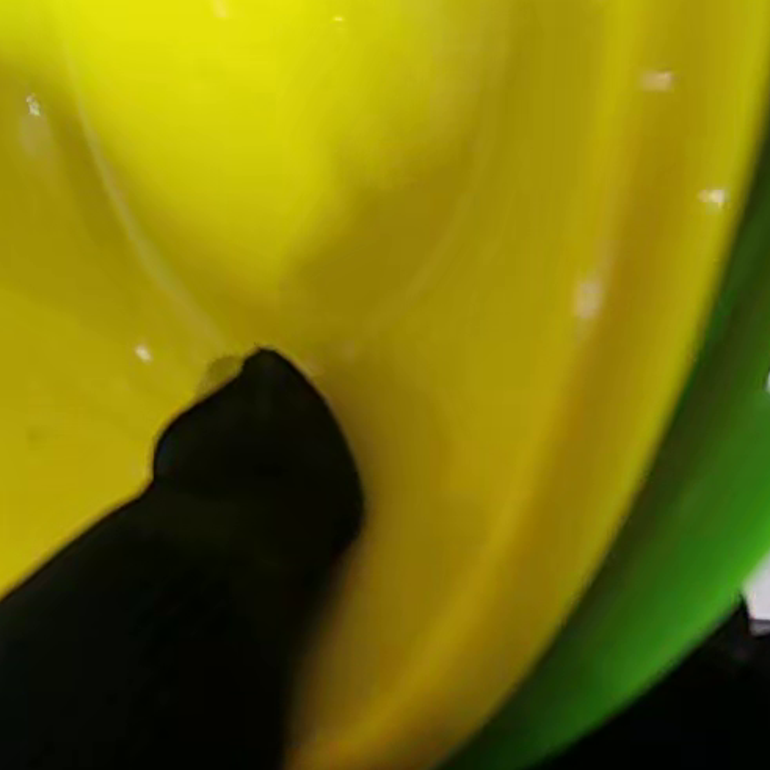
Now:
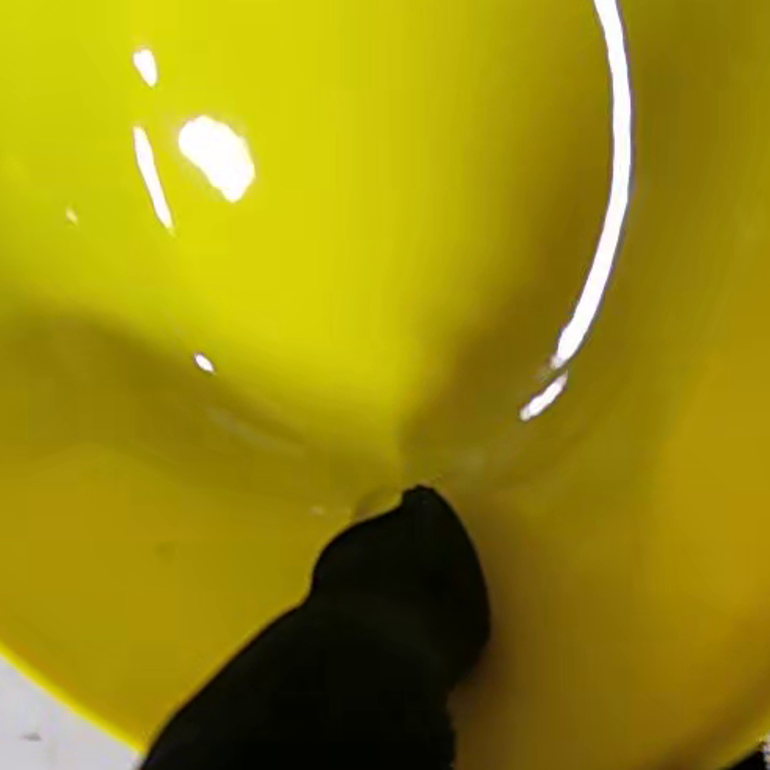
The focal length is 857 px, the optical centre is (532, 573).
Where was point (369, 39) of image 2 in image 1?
out of view
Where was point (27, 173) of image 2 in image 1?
out of view
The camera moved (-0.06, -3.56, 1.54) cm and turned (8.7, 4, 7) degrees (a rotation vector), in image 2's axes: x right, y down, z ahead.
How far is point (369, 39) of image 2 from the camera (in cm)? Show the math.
Match in image 1: out of view, so can't triangulate
Depth ≈ 10.9 cm
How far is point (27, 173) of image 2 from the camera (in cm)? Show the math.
Match in image 1: out of view, so can't triangulate
Depth ≈ 12.0 cm
